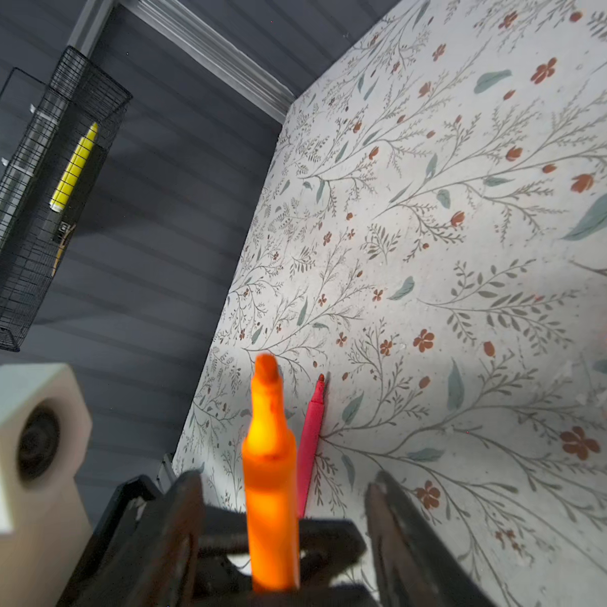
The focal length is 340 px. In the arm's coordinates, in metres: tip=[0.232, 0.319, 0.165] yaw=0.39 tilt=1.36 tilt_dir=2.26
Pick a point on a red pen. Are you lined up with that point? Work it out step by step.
Red pen: at (311, 436)
Spot straight below the gripper: (282, 490)
Error right in the image: about -0.151 m, after correcting for the viewing angle (in raw pixels, the point is right of the landing spot)
Error up in the image: about 0.092 m
Image right, in the arm's axes = (cos(yaw), sin(yaw)) = (cos(0.39), sin(0.39)) = (0.925, 0.380)
Image up, in the arm's axes = (-sin(yaw), cos(yaw)) = (-0.380, 0.925)
Move = error right * image right + error up * image up = -0.151 * (0.925, 0.380) + 0.092 * (-0.380, 0.925) = (-0.175, 0.028) m
Target = tip + move = (0.232, 0.319) + (-0.175, 0.028) = (0.057, 0.347) m
Distance to move = sqrt((-0.175)^2 + 0.028^2) = 0.177 m
Lined up (within 0.02 m)? 0.177 >= 0.02, so no
